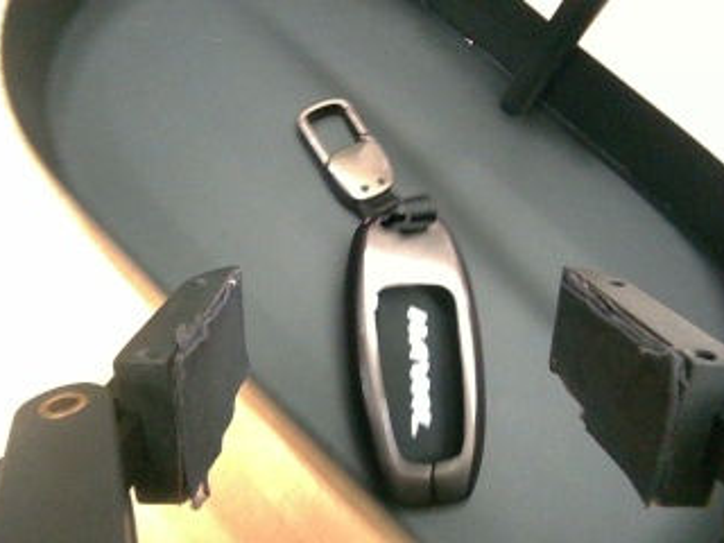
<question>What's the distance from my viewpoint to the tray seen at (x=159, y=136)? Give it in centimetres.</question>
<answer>I'd say 17 centimetres.</answer>
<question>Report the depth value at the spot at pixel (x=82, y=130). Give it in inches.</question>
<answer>I'd estimate 7 inches.</answer>
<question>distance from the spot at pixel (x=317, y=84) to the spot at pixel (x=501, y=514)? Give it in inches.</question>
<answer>Looks like 6 inches.</answer>
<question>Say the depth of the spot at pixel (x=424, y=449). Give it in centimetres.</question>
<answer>14 centimetres, roughly.</answer>
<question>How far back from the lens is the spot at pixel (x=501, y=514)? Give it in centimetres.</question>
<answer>15 centimetres.</answer>
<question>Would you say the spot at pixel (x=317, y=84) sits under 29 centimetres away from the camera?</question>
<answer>yes</answer>
